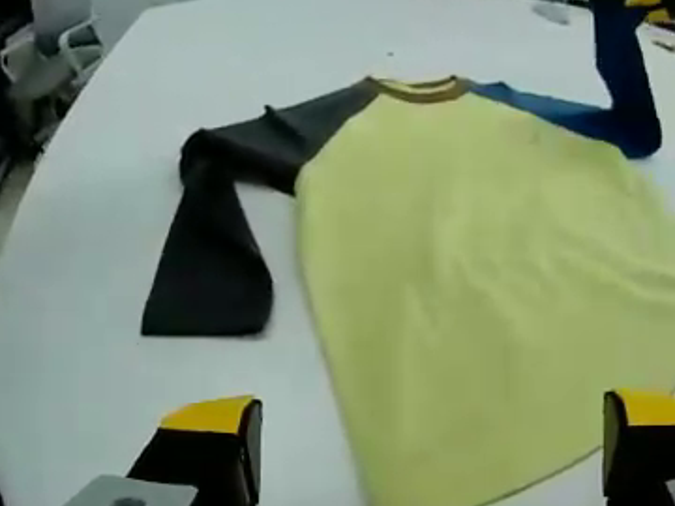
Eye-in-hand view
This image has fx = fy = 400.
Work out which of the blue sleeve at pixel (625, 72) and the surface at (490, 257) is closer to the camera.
the surface at (490, 257)
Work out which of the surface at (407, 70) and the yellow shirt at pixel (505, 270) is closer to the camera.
the yellow shirt at pixel (505, 270)
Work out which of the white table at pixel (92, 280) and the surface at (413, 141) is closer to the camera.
the white table at pixel (92, 280)
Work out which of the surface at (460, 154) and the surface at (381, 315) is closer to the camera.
the surface at (381, 315)
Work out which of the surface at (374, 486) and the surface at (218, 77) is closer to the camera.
the surface at (374, 486)
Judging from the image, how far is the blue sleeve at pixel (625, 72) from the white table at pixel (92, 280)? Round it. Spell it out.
twenty-three inches
